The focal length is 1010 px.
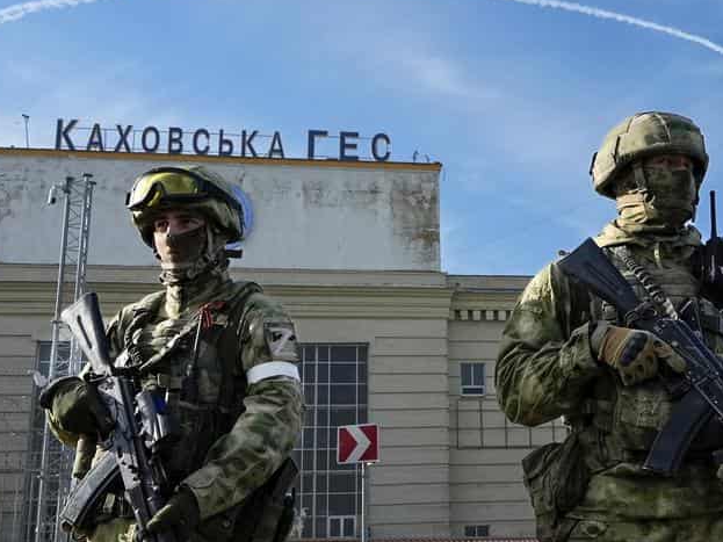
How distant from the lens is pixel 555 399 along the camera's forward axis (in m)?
2.81

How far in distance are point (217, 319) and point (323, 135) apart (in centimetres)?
2768

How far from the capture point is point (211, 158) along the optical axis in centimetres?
2985

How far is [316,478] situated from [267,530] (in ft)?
76.3

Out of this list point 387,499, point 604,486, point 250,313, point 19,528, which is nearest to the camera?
point 604,486

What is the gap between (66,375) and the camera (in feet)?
11.4

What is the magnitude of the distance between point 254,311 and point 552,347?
1020mm

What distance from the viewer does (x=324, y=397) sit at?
26931mm

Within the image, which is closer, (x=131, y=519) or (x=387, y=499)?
(x=131, y=519)

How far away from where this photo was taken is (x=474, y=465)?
27294mm

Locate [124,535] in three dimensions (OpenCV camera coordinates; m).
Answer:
(-0.69, 0.78, 3.05)

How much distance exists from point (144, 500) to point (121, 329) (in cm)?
86

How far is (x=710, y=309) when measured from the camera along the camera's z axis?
2.99 meters

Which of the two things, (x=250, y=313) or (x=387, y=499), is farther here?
(x=387, y=499)

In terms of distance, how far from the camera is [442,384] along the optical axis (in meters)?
27.2

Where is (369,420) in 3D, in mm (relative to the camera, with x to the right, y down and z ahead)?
(222, 3875, 26083)

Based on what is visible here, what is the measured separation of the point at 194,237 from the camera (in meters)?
3.52

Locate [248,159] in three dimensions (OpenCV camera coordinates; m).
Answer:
(-3.12, -3.14, 29.62)

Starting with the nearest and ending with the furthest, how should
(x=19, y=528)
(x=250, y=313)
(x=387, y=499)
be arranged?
1. (x=250, y=313)
2. (x=19, y=528)
3. (x=387, y=499)

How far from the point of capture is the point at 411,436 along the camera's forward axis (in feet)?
87.7

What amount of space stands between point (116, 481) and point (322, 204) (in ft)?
85.8

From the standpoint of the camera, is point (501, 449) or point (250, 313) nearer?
point (250, 313)

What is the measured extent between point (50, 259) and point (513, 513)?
46.1 feet
